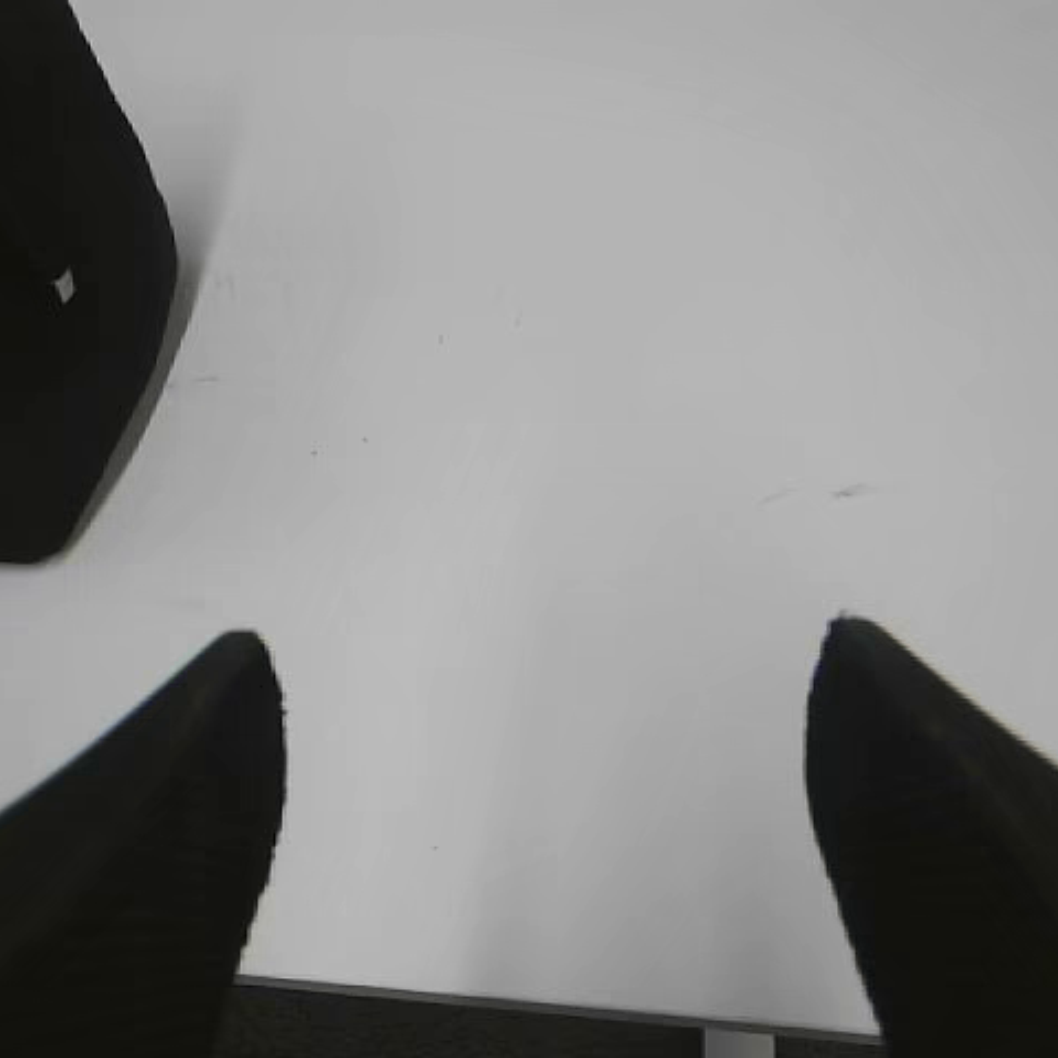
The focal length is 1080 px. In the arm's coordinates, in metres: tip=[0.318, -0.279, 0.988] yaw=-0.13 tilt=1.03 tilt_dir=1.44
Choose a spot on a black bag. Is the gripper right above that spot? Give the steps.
Black bag: pixel (12, 230)
Spot straight below the gripper: (541, 1024)
Gap right in the picture ≈ -0.168 m
Gap up in the picture ≈ 0.221 m
Picture right, in the arm's axes = (cos(yaw), sin(yaw)) = (cos(-0.13), sin(-0.13)) = (0.992, -0.130)
Picture up, in the arm's axes = (-sin(yaw), cos(yaw)) = (0.130, 0.992)
Move = gap right × picture right + gap up × picture up = -0.168 × (0.992, -0.130) + 0.221 × (0.130, 0.992) = (-0.138, 0.241) m
Goal = tip + move = (0.318, -0.279) + (-0.138, 0.241) = (0.180, -0.038) m
Length of the move = √((-0.138)² + 0.241²) = 0.278 m
Lined up (within 0.02 m)? 0.278 ≥ 0.02, so no
